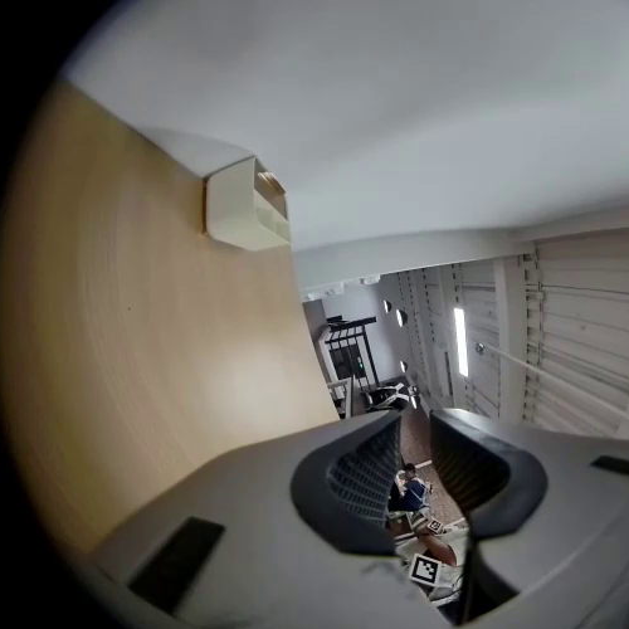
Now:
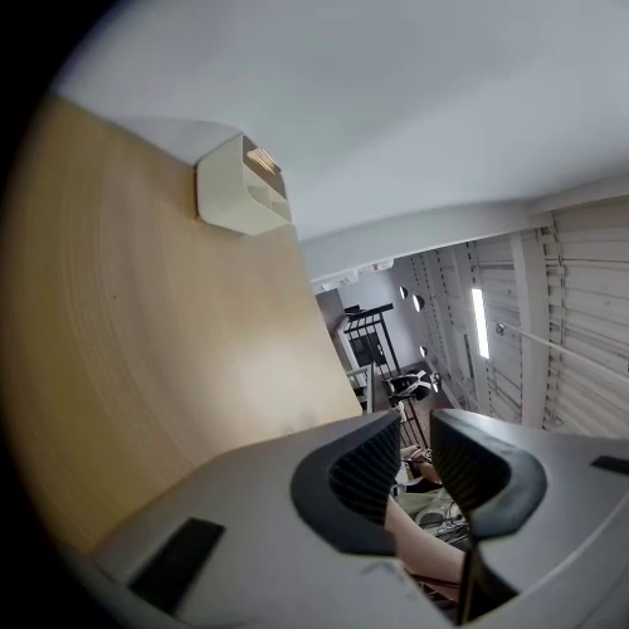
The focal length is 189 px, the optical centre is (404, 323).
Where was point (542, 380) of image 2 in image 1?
[519, 399]
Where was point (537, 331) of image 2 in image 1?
[515, 352]
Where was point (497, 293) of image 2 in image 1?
[478, 314]
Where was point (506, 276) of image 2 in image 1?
[487, 297]
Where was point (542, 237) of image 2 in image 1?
[524, 263]
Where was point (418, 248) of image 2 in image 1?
[405, 267]
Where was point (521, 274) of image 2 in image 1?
[502, 297]
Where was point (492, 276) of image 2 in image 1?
[474, 296]
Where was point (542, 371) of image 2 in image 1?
[519, 391]
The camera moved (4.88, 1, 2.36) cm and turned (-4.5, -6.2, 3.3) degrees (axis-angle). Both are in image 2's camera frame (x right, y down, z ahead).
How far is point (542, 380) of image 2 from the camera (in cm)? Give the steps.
Same point in image 1: (519, 399)
Lens distortion: too large to triangulate
Depth by eye: about 233.0 cm
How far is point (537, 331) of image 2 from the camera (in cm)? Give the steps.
Same point in image 1: (515, 352)
Lens distortion: too large to triangulate
Depth by eye: about 206.6 cm
